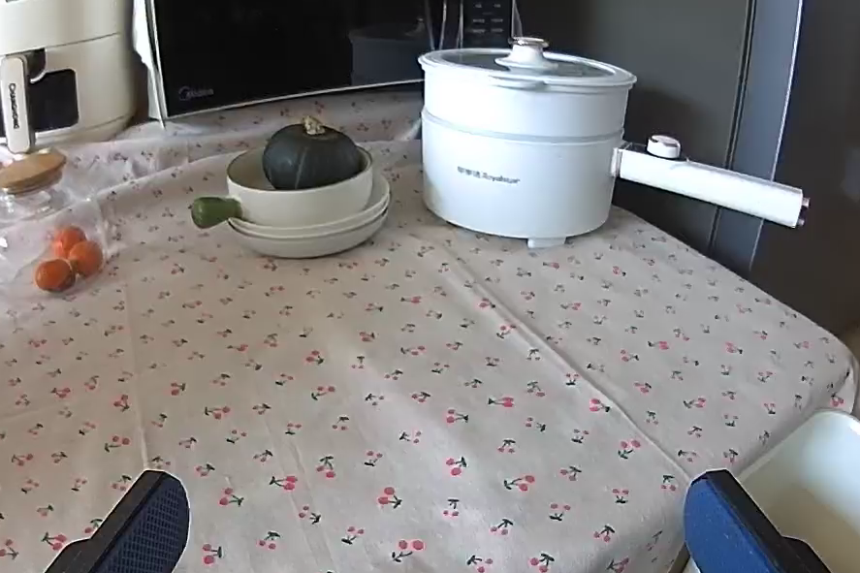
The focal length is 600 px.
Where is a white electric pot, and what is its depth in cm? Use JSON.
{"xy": [525, 147], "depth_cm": 55.4}
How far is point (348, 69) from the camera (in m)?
0.68
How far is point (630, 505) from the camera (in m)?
0.32
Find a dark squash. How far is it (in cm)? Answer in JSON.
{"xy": [303, 156], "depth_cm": 55.9}
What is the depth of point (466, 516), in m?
0.32
